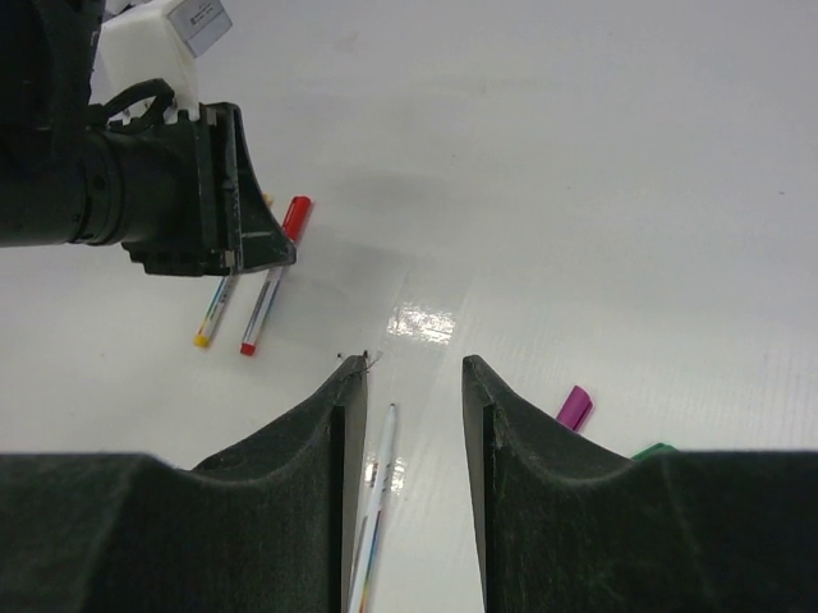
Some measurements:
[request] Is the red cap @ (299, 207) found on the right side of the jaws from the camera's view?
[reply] Nope.
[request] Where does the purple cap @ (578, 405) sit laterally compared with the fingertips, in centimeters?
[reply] 9.5cm right.
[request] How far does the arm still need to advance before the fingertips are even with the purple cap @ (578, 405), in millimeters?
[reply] Roughly 59mm.
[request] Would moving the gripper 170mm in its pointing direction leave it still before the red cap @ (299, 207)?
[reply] Yep.
